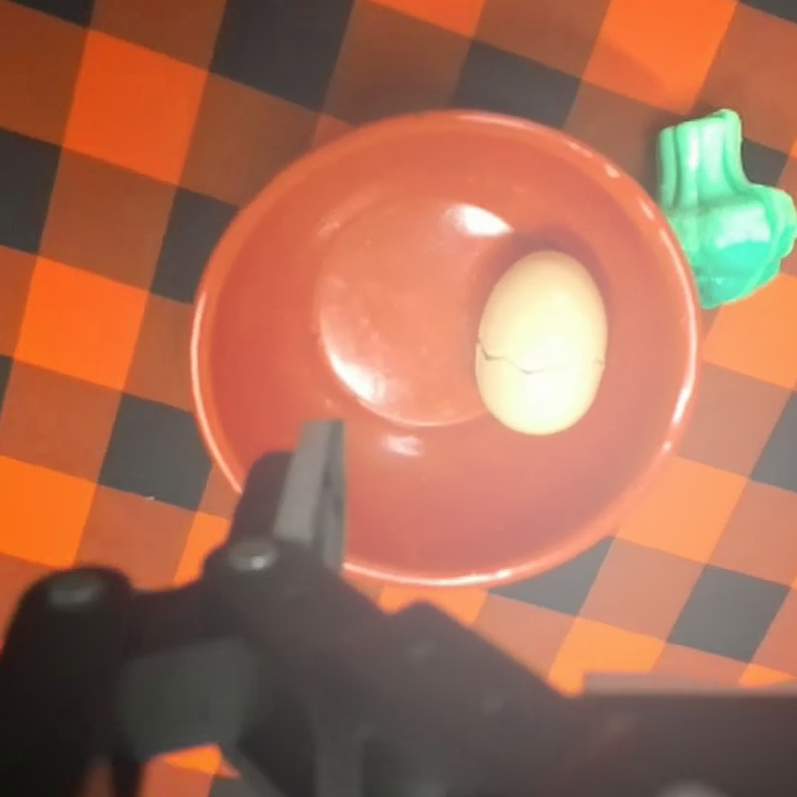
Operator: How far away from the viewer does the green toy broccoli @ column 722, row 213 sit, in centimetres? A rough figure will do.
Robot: approx. 31 centimeters
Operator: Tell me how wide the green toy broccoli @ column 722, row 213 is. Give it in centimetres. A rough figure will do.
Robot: approx. 3 centimeters
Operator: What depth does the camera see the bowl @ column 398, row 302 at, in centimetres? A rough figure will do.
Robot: approx. 37 centimeters
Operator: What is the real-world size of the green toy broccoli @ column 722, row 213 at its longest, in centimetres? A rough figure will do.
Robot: approx. 6 centimeters
